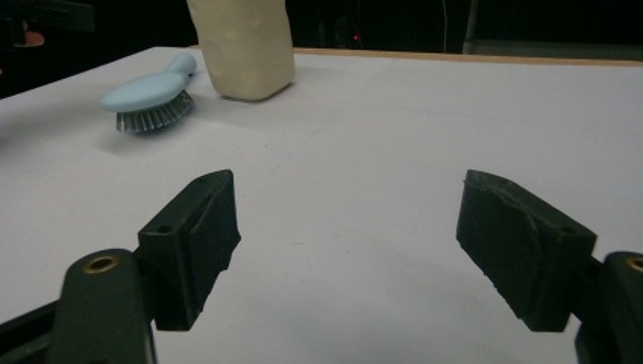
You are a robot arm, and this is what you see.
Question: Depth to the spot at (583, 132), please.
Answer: Somewhere near 24.7 centimetres.

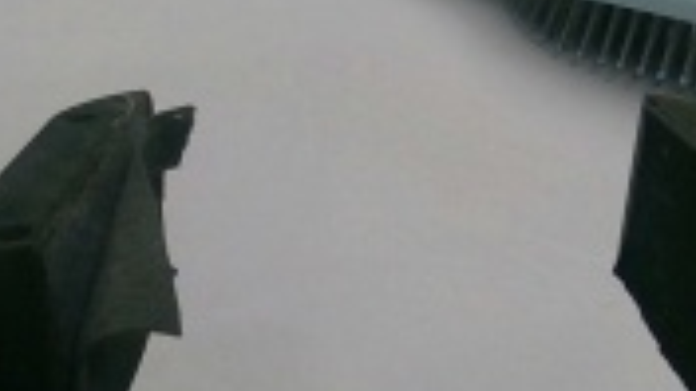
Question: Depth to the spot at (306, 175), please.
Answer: Somewhere near 21.2 centimetres.

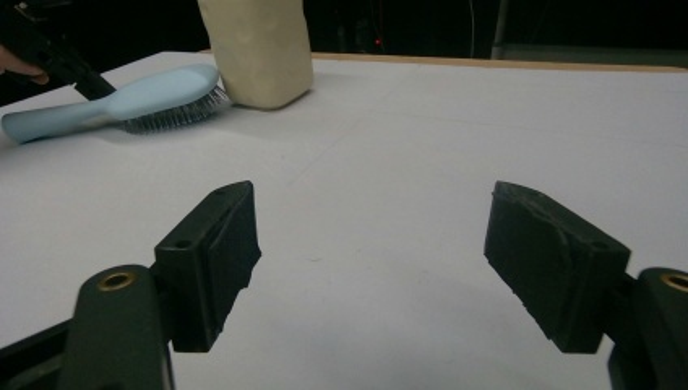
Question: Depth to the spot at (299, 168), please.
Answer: Somewhere near 26.9 centimetres.

